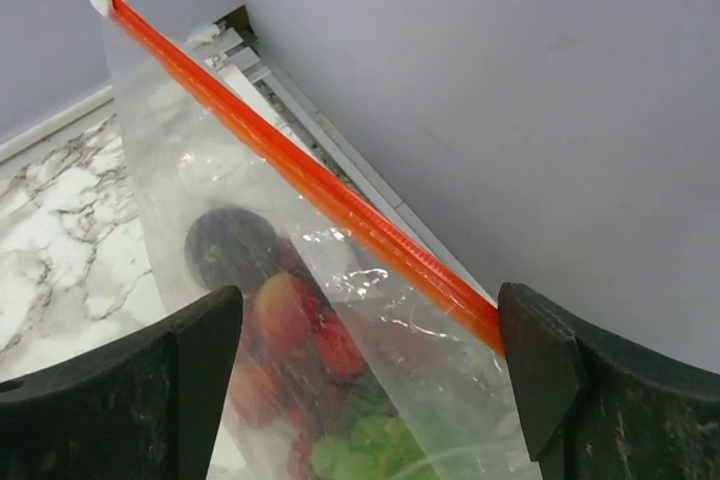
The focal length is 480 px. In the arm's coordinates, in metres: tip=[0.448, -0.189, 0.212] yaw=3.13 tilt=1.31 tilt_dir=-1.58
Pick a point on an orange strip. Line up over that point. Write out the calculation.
Orange strip: pixel (346, 208)
Spot straight below the gripper: (380, 379)
Error right in the picture ≈ -0.006 m
Error up in the picture ≈ 0.022 m
Picture right, in the arm's axes = (cos(yaw), sin(yaw)) = (cos(3.13), sin(3.13)) = (-1.000, 0.012)
Picture up, in the arm's axes = (-sin(yaw), cos(yaw)) = (-0.012, -1.000)
Move = error right · picture right + error up · picture up = -0.006 · (-1.000, 0.012) + 0.022 · (-0.012, -1.000) = (0.006, -0.022) m
Target = tip + move = (0.448, -0.189) + (0.006, -0.022) = (0.454, -0.211) m
Distance to move = √(0.006² + (-0.022)²) = 0.023 m
Lined up before the move (within 0.02 m)? 0.023 ≥ 0.02, so no
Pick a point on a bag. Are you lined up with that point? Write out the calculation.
Bag: pixel (370, 407)
Spot straight below the gripper: (380, 379)
Error right in the picture ≈ -0.003 m
Error up in the picture ≈ -0.026 m
Picture right, in the arm's axes = (cos(yaw), sin(yaw)) = (cos(3.13), sin(3.13)) = (-1.000, 0.012)
Picture up, in the arm's axes = (-sin(yaw), cos(yaw)) = (-0.012, -1.000)
Move = error right · picture right + error up · picture up = -0.003 · (-1.000, 0.012) + (-0.026) · (-0.012, -1.000) = (0.003, 0.026) m
Target = tip + move = (0.448, -0.189) + (0.003, 0.026) = (0.451, -0.163) m
Distance to move = √(0.003² + 0.026²) = 0.026 m
Lined up (within 0.02 m)? 0.026 ≥ 0.02, so no
